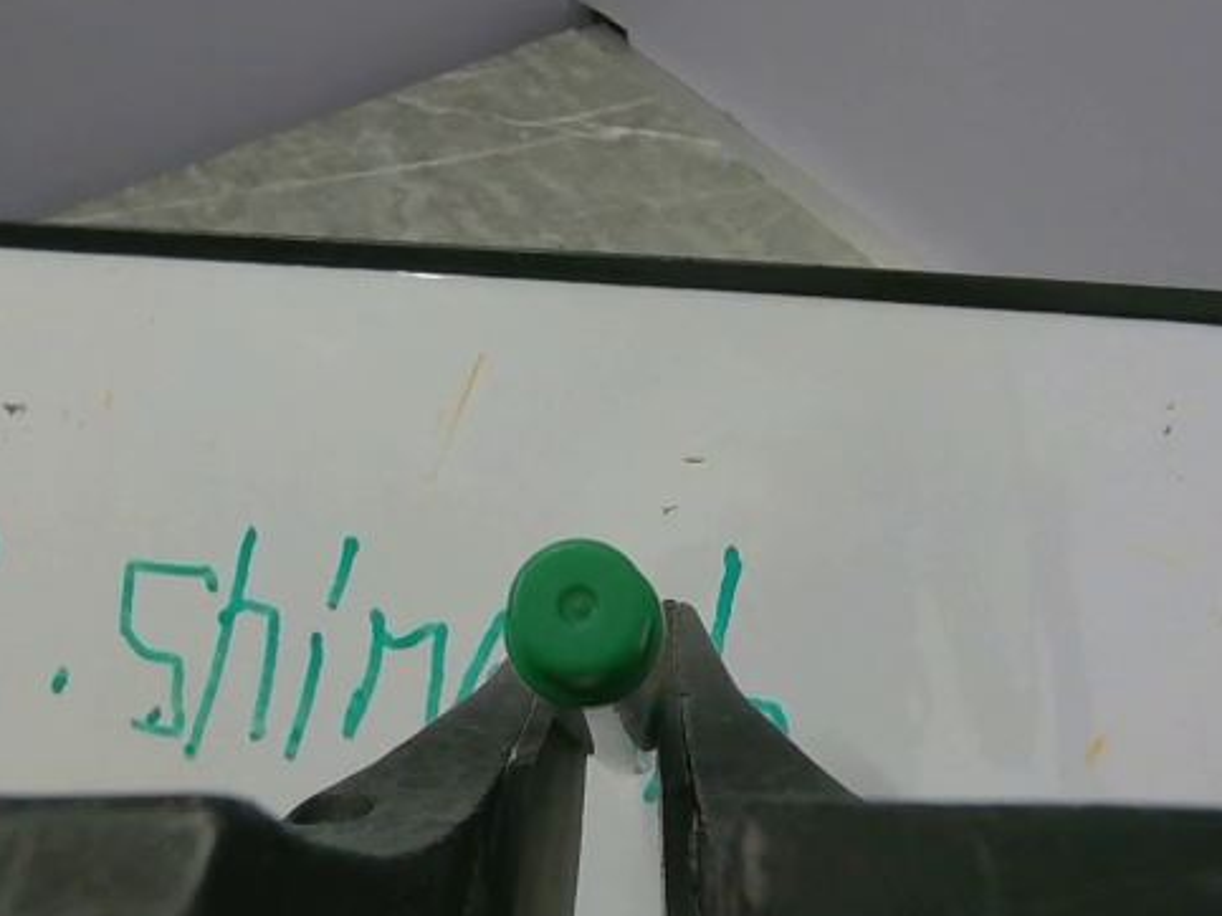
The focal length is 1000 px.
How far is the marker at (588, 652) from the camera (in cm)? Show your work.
Real size: about 1.4 cm
Opposite edges: (506, 641), (654, 662)
Size in the image = sqrt((654 - 506)^2 + (662 - 641)^2) = 149 px
Depth = focal length * real size / size in the image = 1000 * 1.4 / 149 = 9.4 cm
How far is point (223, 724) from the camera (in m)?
0.21
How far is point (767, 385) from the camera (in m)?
0.19
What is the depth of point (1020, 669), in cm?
17.7
